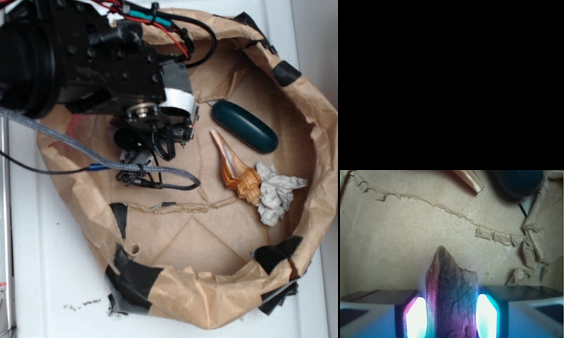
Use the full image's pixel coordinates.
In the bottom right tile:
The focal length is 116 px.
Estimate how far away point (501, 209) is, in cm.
6.2
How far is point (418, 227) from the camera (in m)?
0.06
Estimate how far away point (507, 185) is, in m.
0.05
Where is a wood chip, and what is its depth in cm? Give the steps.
Position in the image: (450, 288)
Opposite edges: (425, 291), (478, 291)
Apparent span = 478 − 425 = 53 px
Physical span ≈ 2.8 cm
Distance = focal length × physical span / apparent span = 116 × 2.8 / 53 = 6.1 cm
